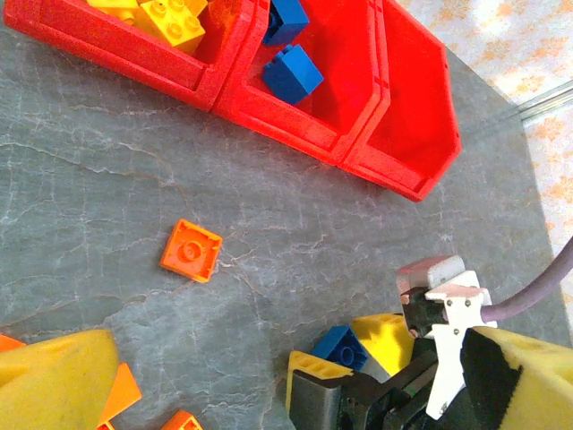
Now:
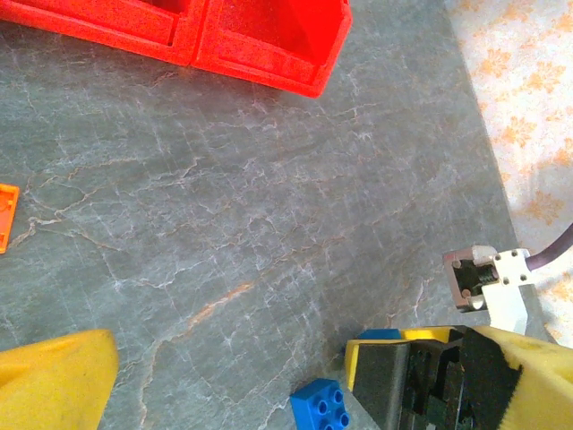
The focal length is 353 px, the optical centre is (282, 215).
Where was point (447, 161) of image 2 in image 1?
[514, 273]
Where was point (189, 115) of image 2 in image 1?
[323, 200]
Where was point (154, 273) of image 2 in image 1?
[284, 321]
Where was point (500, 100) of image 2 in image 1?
[568, 224]
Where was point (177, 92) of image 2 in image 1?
[317, 181]
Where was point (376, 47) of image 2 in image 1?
[462, 162]
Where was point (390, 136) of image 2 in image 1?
[467, 241]
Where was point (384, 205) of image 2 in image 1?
hidden
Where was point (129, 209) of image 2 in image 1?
[275, 266]
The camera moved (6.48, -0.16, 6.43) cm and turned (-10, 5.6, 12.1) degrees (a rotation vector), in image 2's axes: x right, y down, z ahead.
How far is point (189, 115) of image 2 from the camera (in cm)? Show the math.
Match in image 1: (323, 200)
Lens distortion: small
With the camera's turn undone = (323, 200) rotated by (10, -5.6, -12.1) degrees = (278, 133)
Parallax in x = 278 - 189 = 89 px
Pixels from centre = 278 - 282 = -4 px
Depth = (focal length * move right - pixels from centre * move ahead) / parallax = (353 * 6.48 - (-4) * 6.43) / 89 = (2287.44 - (-25.72)) / 89 = 2313.16 / 89 = 26.0 cm
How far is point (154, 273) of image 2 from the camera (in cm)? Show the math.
Match in image 1: (284, 321)
Lens distortion: small
With the camera's turn undone = (284, 321) rotated by (10, -5.6, -12.1) degrees = (265, 258)
Parallax in x = 265 - 154 = 111 px
Pixels from centre = 265 - 282 = -17 px
Depth = (focal length * move right - pixels from centre * move ahead) / parallax = (353 * 6.48 - (-17) * 6.43) / 111 = (2287.44 - (-109.31)) / 111 = 2396.75 / 111 = 21.6 cm
